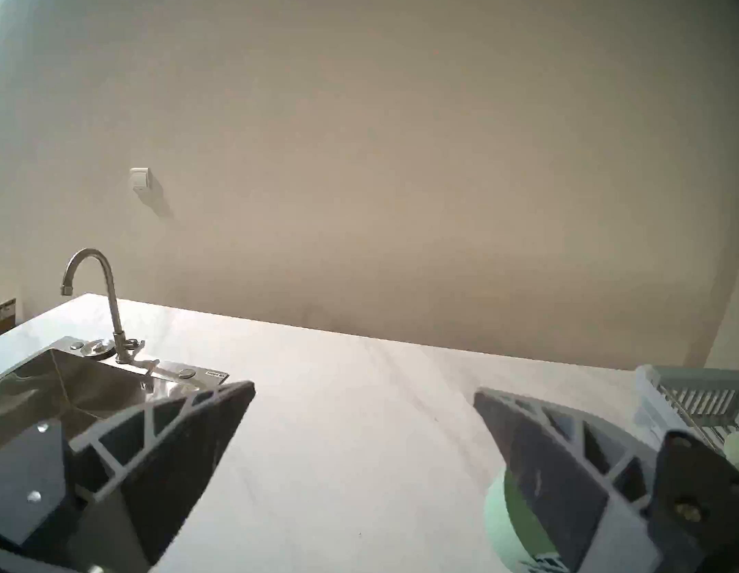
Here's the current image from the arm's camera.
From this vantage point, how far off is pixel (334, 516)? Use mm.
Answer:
About 436 millimetres
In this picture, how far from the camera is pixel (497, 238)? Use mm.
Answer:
About 1069 millimetres
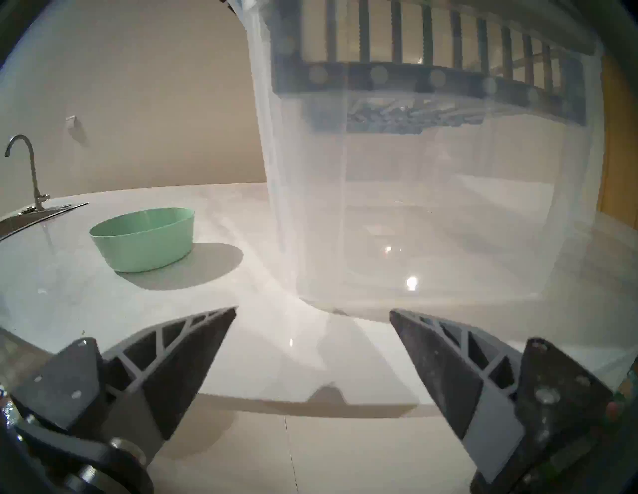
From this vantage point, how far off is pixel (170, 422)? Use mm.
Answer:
About 62 millimetres
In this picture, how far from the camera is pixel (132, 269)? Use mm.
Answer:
About 229 millimetres
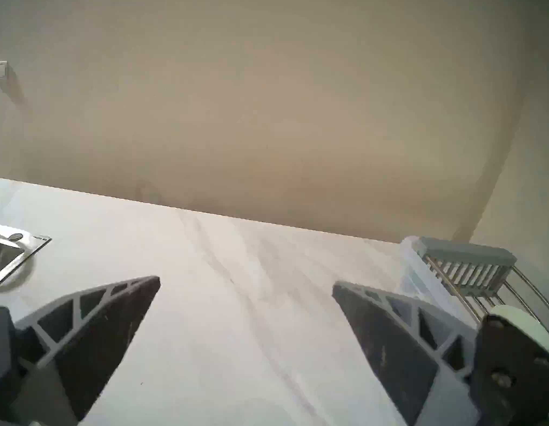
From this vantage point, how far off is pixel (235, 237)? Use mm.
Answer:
About 750 millimetres
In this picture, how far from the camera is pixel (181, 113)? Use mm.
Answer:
About 939 millimetres
